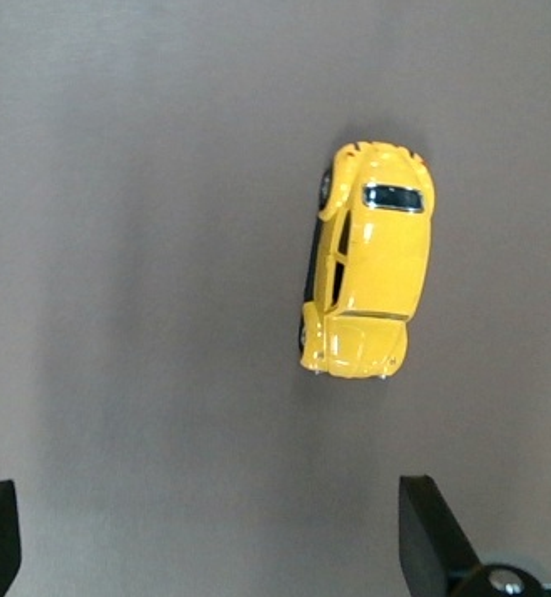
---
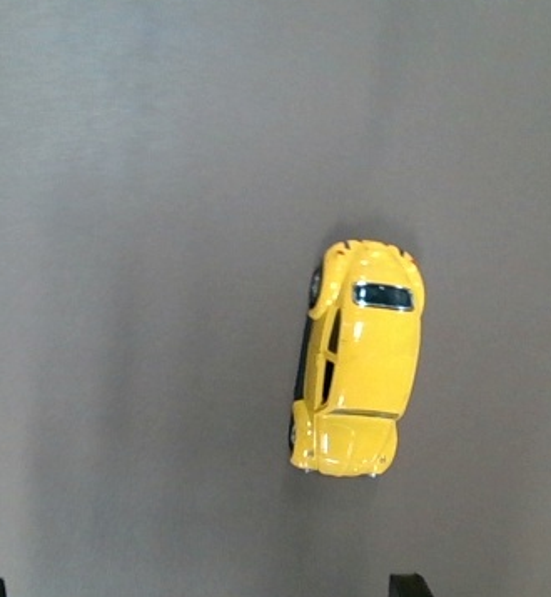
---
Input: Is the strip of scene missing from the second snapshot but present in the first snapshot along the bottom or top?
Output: bottom
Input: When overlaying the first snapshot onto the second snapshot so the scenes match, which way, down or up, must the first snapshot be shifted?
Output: down
